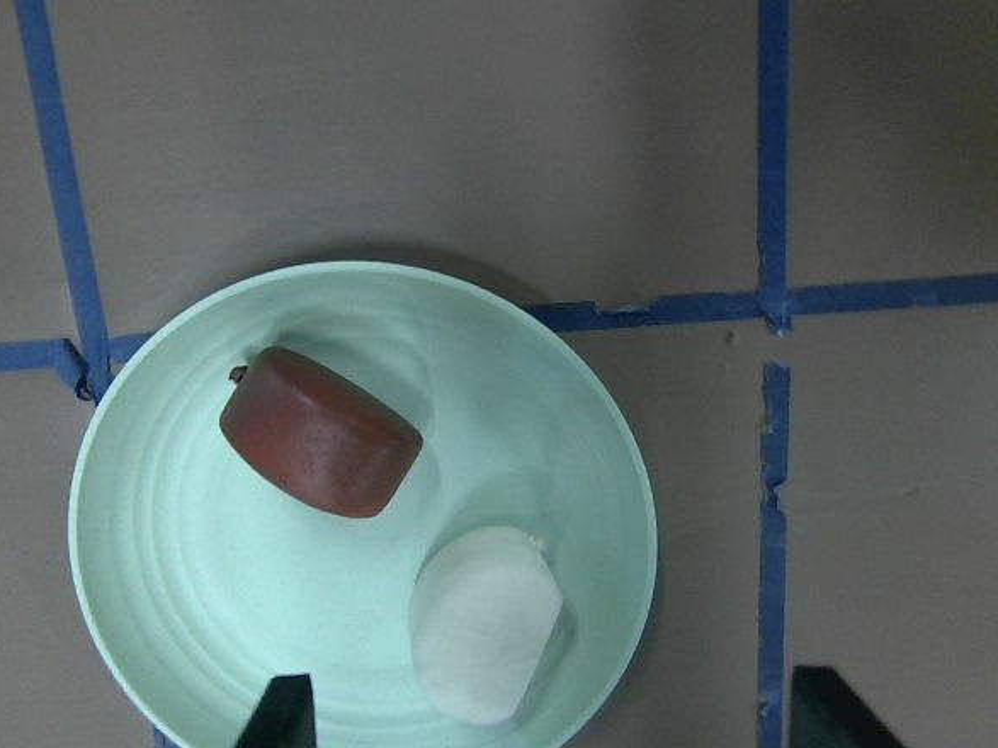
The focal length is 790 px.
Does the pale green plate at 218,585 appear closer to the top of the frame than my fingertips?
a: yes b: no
a: yes
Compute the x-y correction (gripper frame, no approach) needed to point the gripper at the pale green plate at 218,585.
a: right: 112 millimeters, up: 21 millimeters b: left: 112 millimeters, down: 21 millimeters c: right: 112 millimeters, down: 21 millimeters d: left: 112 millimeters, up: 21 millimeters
b: left: 112 millimeters, down: 21 millimeters
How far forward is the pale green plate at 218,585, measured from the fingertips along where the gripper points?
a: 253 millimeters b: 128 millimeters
b: 128 millimeters
